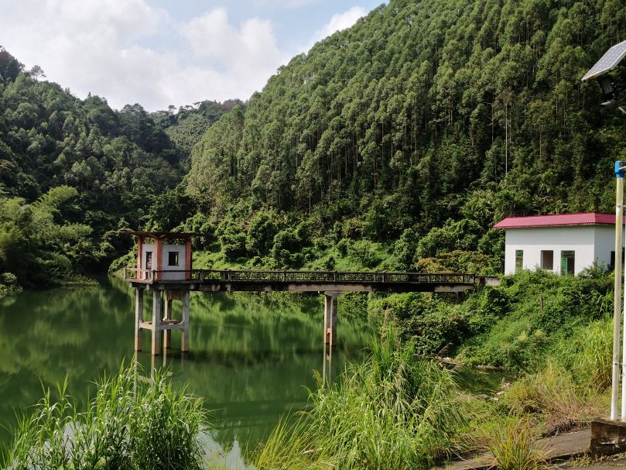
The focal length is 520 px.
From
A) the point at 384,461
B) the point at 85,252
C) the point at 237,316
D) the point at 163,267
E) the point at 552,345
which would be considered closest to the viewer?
the point at 384,461

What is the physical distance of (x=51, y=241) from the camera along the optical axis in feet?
168

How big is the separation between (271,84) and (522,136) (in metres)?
38.6

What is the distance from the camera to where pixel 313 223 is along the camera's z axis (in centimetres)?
4618

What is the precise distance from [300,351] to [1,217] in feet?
117

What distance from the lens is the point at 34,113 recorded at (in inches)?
2983

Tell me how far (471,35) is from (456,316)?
120ft

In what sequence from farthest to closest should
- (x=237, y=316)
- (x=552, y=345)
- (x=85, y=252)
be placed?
(x=85, y=252) > (x=237, y=316) > (x=552, y=345)

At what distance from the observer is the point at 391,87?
4846cm

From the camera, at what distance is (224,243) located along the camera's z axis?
48307mm

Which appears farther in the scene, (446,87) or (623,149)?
(446,87)

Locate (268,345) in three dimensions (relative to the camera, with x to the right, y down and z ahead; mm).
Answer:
(-1863, 4694, 21814)

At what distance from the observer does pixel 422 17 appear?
57270mm

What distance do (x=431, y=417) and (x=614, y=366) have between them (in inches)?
86.6

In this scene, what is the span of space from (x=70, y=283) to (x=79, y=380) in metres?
34.9

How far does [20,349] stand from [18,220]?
27.7m

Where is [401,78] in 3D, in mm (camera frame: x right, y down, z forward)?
(8308, -14684, 48515)

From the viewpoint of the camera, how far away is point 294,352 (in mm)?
20641

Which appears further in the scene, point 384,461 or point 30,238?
point 30,238

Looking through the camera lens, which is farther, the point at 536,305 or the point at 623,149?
the point at 623,149

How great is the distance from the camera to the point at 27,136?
231ft

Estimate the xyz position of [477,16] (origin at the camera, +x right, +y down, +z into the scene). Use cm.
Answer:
(1520, -2019, 4774)

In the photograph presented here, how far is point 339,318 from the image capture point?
28783mm
